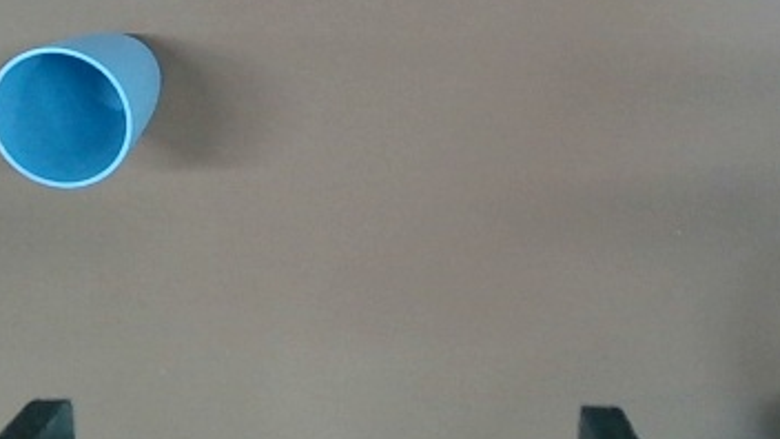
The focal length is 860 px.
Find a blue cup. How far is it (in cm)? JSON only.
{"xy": [72, 100], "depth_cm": 53.6}
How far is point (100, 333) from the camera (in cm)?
61.4
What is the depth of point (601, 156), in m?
0.570
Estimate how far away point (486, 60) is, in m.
0.554
